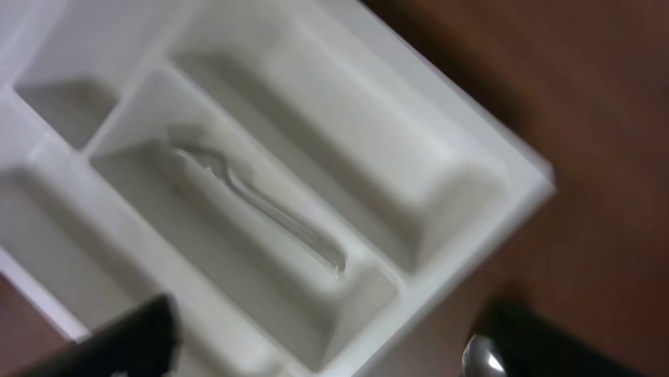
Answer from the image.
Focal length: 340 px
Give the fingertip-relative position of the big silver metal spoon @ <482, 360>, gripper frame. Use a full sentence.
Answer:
Your fingertips get to the big silver metal spoon @ <482, 360> if you move the hand 125 millimeters to the right, 177 millimeters down and 125 millimeters forward.
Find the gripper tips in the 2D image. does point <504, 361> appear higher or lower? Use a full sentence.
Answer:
Point <504, 361> is lower in the 2D image.
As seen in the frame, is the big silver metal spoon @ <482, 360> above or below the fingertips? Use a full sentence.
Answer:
The big silver metal spoon @ <482, 360> appears below the fingertips in the frame.
